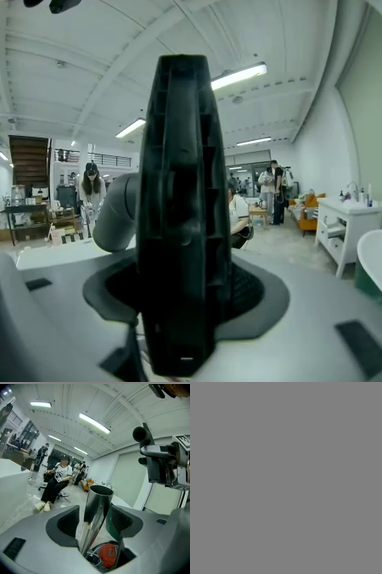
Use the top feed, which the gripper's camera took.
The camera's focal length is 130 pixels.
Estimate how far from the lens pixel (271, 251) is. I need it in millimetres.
1793 millimetres
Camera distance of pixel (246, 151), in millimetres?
4818 millimetres
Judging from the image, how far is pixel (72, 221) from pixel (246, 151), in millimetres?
6362 millimetres
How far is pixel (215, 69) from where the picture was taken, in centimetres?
149 centimetres
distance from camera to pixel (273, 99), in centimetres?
220 centimetres
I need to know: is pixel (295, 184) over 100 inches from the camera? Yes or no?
yes
